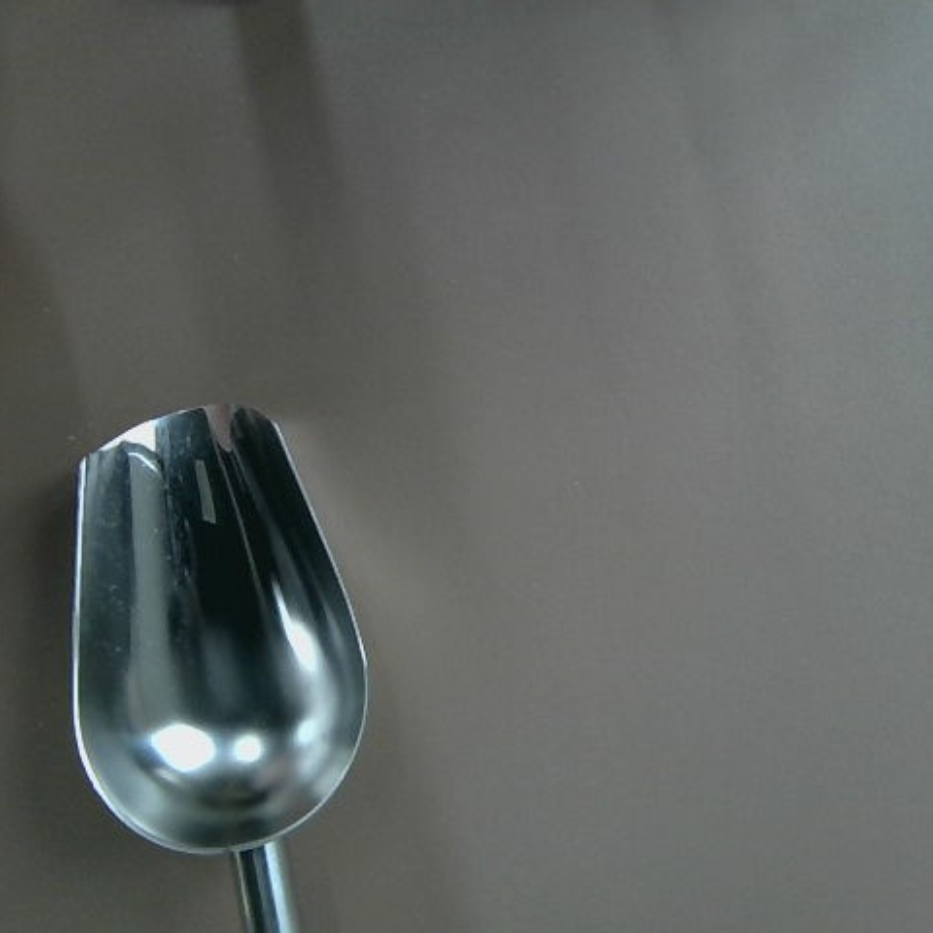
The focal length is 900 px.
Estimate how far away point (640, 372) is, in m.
0.330
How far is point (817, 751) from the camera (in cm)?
33.5
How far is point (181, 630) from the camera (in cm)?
31.1
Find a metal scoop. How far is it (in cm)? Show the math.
Position in the image: (220, 656)
Opposite edges: (220, 407), (220, 852)
Apparent size = 852 − 407 = 445 px
True size ≈ 14.9 cm
Depth = focal length × true size ÷ apparent size = 900 × 14.9 ÷ 445 = 30.1 cm
